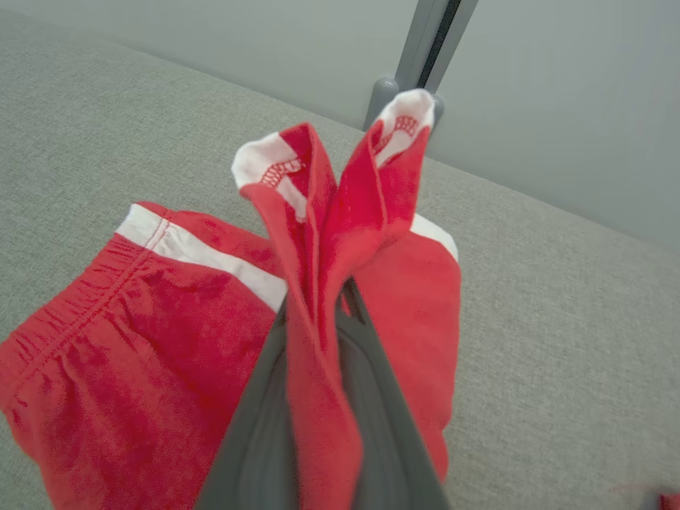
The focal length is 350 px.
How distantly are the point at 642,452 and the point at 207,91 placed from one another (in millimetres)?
392

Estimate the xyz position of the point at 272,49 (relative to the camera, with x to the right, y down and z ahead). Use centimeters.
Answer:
(-10.7, -32.4, 53.3)

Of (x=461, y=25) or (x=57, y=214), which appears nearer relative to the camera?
(x=57, y=214)

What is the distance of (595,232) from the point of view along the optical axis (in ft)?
0.927

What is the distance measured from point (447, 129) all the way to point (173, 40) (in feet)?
1.645

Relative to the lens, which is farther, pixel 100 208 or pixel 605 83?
pixel 605 83

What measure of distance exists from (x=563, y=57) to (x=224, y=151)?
41.3cm

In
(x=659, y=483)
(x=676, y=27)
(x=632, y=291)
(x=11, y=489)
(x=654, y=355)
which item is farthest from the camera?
(x=676, y=27)

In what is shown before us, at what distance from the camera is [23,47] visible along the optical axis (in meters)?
0.283

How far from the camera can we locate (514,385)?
196 mm

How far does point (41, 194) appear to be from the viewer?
205 mm

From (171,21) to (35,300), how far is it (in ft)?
1.924

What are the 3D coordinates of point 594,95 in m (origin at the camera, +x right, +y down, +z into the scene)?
(0.313, -0.196, 0.424)

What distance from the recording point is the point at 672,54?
36.0 centimetres

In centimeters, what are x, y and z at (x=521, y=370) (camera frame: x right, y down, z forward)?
(10.5, 6.6, 20.2)

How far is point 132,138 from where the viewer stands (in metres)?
0.241

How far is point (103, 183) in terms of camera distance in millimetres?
217

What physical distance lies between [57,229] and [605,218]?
0.685 m

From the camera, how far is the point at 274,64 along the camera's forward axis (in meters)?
0.553

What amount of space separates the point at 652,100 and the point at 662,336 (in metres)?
0.328

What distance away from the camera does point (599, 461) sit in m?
0.185

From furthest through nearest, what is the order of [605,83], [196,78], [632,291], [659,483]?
[605,83]
[196,78]
[632,291]
[659,483]

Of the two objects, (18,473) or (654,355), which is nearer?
(18,473)
